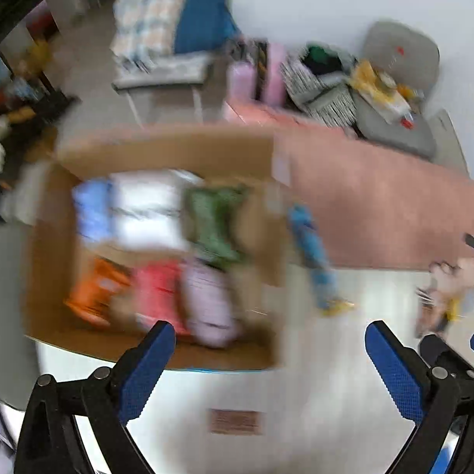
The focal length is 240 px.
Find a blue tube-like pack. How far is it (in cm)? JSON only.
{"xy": [314, 261], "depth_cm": 34.5}
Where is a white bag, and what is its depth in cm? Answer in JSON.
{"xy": [148, 211], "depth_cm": 26.8}
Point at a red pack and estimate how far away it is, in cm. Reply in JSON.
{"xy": [159, 296], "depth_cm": 26.7}
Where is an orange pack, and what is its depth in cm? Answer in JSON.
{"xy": [93, 296], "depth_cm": 25.1}
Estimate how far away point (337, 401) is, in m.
0.326
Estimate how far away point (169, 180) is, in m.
0.286
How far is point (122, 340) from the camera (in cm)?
26.1
